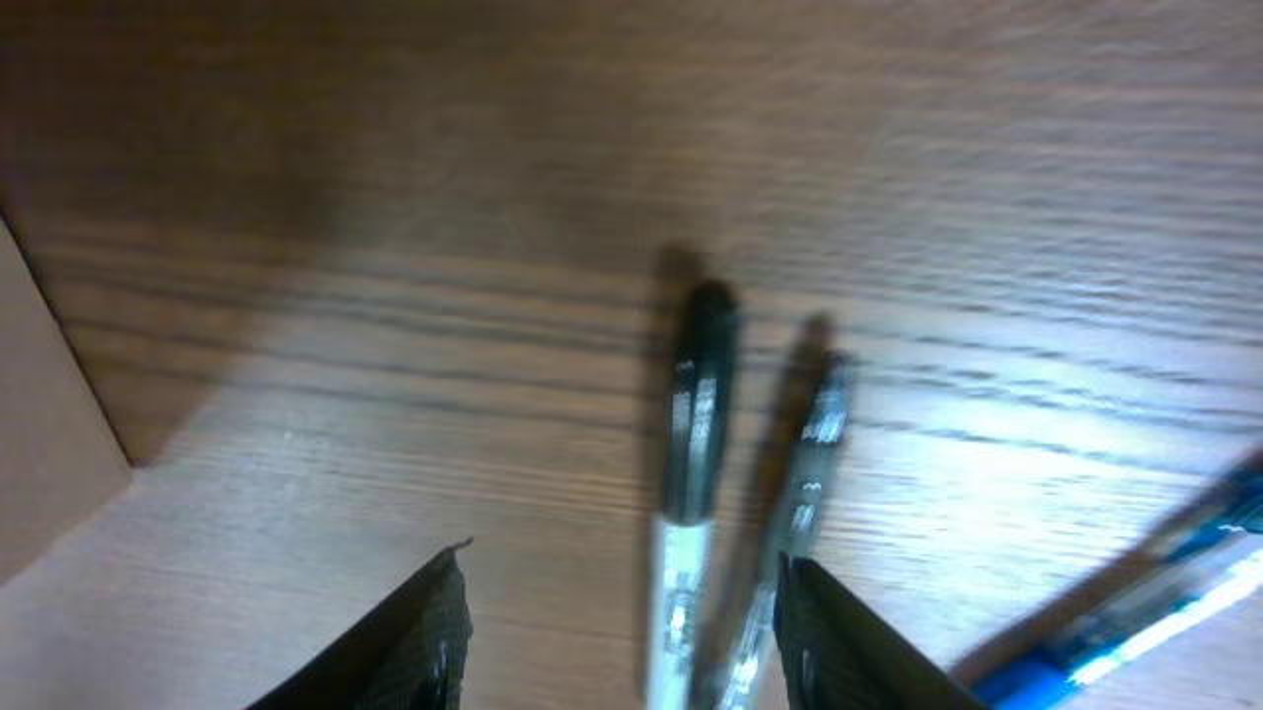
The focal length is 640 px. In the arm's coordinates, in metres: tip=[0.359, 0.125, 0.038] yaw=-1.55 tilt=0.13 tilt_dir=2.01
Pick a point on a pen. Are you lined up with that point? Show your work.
Pen: pixel (703, 365)
Going straight down, the gripper lands at: (653, 415)
Error right in the image ≈ 0.009 m
Error up in the image ≈ 0.016 m
Image right, in the arm's axes = (cos(yaw), sin(yaw)) = (cos(-1.55), sin(-1.55)) = (0.021, -1.000)
Image up, in the arm's axes = (-sin(yaw), cos(yaw)) = (1.000, 0.021)
Move = error right × image right + error up × image up = 0.009 × (0.021, -1.000) + 0.016 × (1.000, 0.021) = (0.016, -0.009) m
Target = tip + move = (0.359, 0.125) + (0.016, -0.009) = (0.375, 0.116) m
Length of the move = √(0.016² + (-0.009)²) = 0.018 m
Lined up (within 0.02 m)? 0.018 < 0.02, so yes
